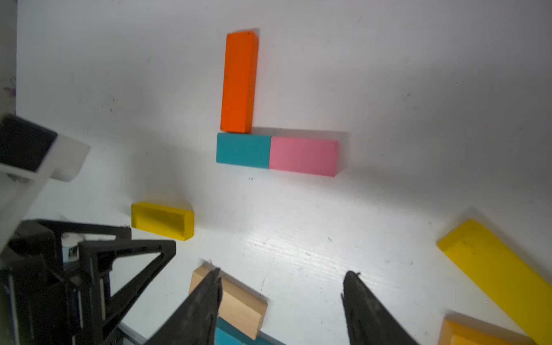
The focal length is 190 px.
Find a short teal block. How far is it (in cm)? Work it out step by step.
Pixel: (244, 149)
Endpoints: (241, 165), (244, 134)
Apparent span = sqrt((244 - 241)**2 + (165 - 134)**2) = 31 px
Actual span ~ 2.7 cm
Depth = focal length * actual span / apparent span = 190 * 2.7 / 31 = 16.5 cm
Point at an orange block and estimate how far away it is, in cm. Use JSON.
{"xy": [238, 82], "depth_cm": 17.9}
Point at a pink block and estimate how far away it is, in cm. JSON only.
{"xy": [303, 155], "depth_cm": 16.1}
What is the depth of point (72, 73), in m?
0.28
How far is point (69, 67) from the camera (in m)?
0.28
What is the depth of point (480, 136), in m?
0.13
